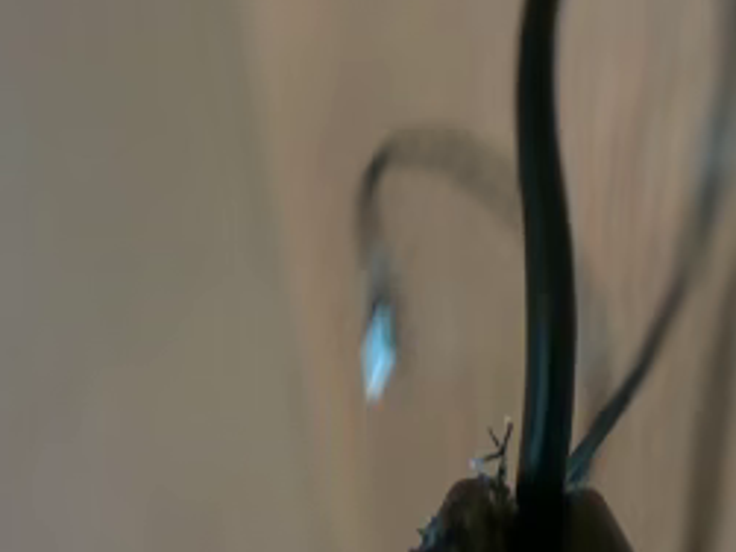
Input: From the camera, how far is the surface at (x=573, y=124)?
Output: Looks like 310 millimeters.
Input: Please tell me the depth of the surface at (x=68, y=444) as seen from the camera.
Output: Depth: 542 millimeters.
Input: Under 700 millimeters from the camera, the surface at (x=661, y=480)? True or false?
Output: true
